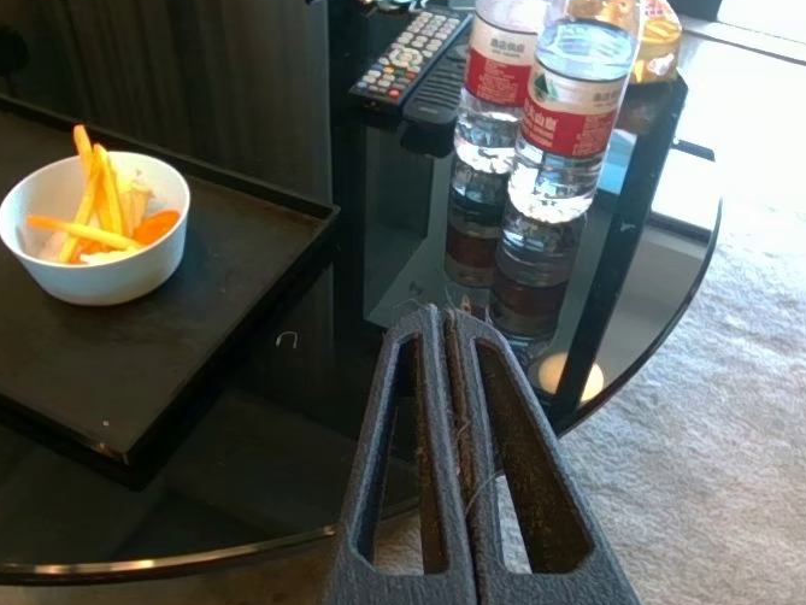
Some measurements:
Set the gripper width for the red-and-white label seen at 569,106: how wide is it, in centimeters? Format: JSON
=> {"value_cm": 6.1}
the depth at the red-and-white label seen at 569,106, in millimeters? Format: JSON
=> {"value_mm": 508}
